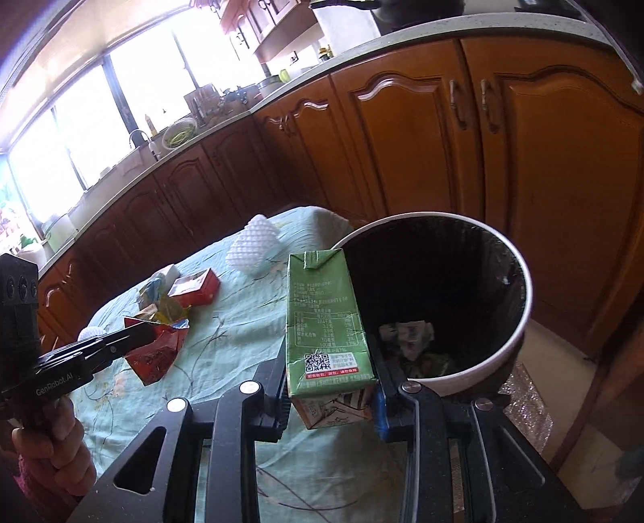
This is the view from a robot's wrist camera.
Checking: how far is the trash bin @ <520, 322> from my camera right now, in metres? Roughly 0.129 metres from the viewpoint.
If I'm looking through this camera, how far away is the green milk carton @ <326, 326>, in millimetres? 104 millimetres or so.
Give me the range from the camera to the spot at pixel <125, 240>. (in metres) That's 1.214 metres.
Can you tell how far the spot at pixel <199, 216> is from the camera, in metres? Estimated at 1.442 metres.
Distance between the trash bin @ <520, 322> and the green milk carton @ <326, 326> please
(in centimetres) It's about 14.0 centimetres.
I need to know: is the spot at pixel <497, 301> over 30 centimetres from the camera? nope
